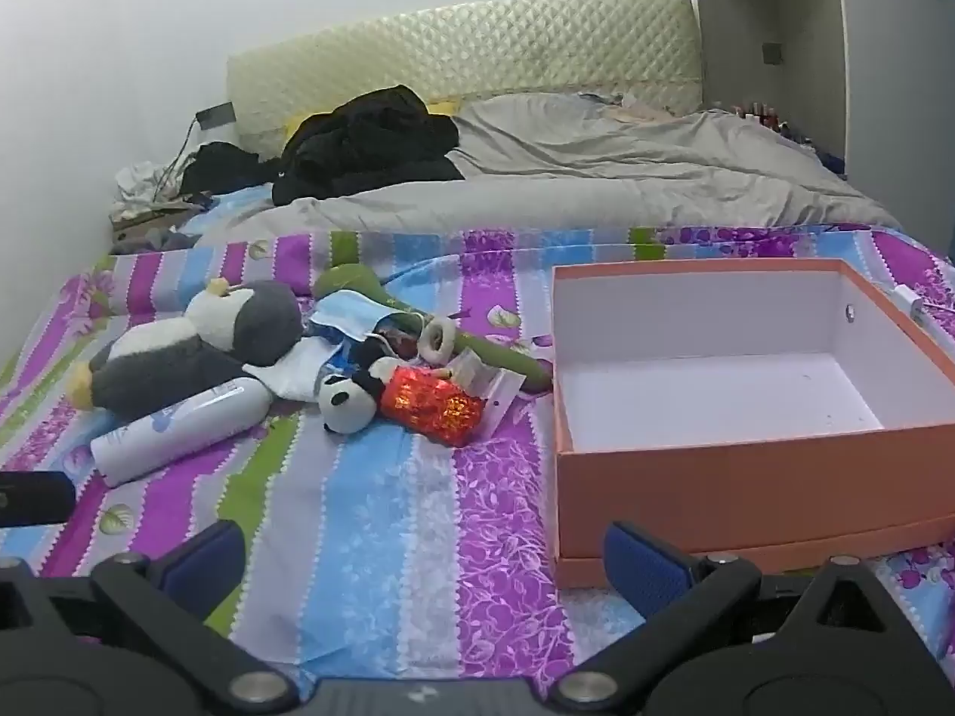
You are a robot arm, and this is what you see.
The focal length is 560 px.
Q1. Mirror this picture across its horizontal midline: is the white bottle @ 204,420 now right or left of centre?
A1. Left.

Q2. Compared with the right side of the image, does the left side show more or less of the white bottle @ 204,420?
A2. More.

